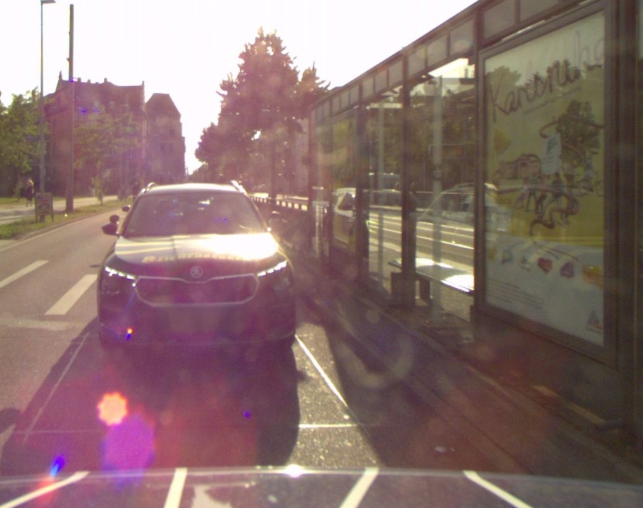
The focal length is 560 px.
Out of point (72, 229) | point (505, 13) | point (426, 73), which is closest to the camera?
point (505, 13)

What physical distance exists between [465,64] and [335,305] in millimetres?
3668

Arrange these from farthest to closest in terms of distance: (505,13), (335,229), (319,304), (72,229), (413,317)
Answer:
(72,229)
(335,229)
(319,304)
(413,317)
(505,13)

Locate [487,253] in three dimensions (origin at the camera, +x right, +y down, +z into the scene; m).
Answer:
(1.05, -0.03, 4.26)

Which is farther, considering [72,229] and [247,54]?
[72,229]

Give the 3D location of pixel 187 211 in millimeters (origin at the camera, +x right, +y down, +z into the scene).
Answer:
(-1436, -430, 5771)

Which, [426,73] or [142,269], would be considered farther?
[426,73]

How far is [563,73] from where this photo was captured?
343 cm

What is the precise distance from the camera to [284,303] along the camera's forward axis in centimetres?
481

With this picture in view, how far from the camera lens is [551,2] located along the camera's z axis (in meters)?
3.49

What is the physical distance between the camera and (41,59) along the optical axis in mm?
19186

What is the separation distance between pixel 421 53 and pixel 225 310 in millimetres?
2973

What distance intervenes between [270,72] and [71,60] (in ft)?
53.3

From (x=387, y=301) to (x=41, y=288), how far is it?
533cm

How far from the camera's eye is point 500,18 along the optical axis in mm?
3939

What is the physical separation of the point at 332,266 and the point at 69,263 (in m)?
6.07

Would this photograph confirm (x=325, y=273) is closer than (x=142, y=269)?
No

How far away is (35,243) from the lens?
47.5 ft

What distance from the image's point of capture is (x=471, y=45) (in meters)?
4.31

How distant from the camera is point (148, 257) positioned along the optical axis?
505 centimetres

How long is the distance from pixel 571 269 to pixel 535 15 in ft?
4.91

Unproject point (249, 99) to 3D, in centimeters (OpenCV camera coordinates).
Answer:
(-219, -454, 1624)

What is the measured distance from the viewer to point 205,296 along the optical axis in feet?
14.2
